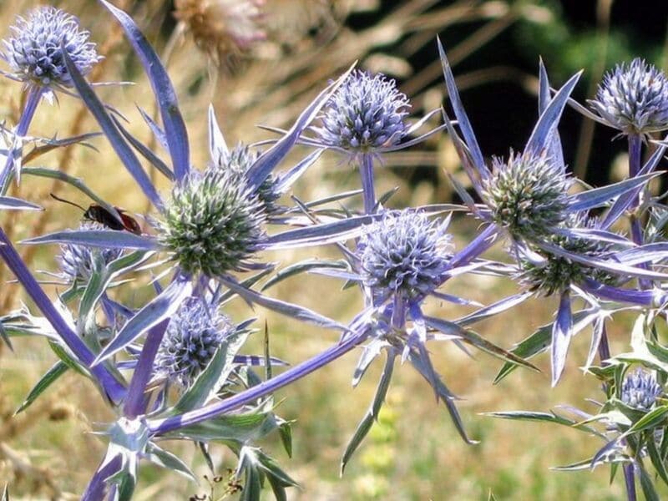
I'd like to know the distance between the purple-blue florets seen at column 364, row 114 and the sea holly flower head seen at column 212, row 223.
[A] 4.9 cm
[B] 10.7 cm
A
Estimate depth: the purple-blue florets seen at column 364, row 114.
[A] 15.7 cm
[B] 30.1 cm
B
please estimate depth for the blue-violet stem seen at column 257, row 389
[A] 26.0 cm
[B] 13.7 cm
A
